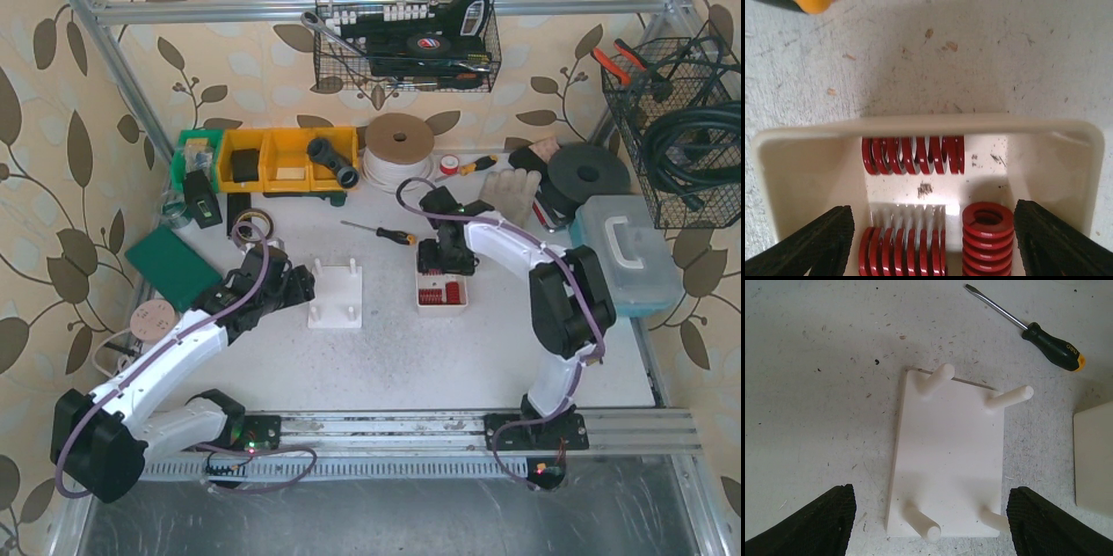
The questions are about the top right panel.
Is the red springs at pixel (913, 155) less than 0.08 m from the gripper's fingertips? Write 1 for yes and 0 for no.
1
